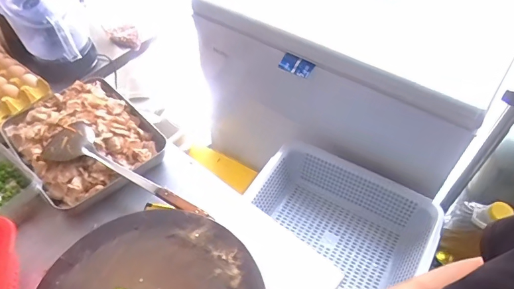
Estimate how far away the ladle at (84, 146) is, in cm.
71.2
